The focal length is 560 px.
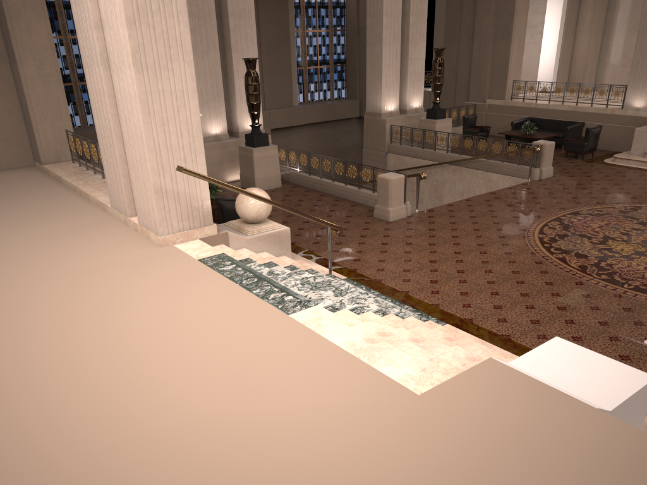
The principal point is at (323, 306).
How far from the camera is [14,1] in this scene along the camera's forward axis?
960cm

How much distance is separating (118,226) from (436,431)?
219 inches

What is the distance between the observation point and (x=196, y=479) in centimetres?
308

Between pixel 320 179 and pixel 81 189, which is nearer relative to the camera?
pixel 81 189

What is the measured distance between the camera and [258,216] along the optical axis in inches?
295

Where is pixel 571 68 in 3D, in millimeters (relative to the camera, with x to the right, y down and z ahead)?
(9400, -9020, 21099)

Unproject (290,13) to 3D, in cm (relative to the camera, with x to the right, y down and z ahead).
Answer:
(-122, -1095, 2081)

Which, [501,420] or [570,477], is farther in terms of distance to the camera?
[501,420]

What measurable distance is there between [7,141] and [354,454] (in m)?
10.7

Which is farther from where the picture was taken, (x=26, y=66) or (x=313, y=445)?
(x=26, y=66)

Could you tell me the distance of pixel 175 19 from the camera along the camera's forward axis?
5.86m

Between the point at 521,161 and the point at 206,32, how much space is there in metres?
8.58

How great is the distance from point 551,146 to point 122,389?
11.9 meters

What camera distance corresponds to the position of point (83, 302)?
5.25 metres

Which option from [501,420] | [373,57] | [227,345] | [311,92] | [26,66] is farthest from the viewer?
[311,92]

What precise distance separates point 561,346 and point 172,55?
192 inches

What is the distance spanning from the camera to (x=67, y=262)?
20.4ft

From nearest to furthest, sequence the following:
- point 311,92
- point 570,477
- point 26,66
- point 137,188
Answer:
1. point 570,477
2. point 137,188
3. point 26,66
4. point 311,92

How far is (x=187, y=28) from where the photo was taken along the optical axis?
5960 millimetres

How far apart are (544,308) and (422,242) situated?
2.84 m

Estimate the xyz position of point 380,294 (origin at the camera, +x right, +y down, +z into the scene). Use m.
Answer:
(0.74, -0.15, 7.16)

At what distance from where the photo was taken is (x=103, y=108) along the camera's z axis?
685 cm

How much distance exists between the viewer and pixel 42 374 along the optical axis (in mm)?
4121
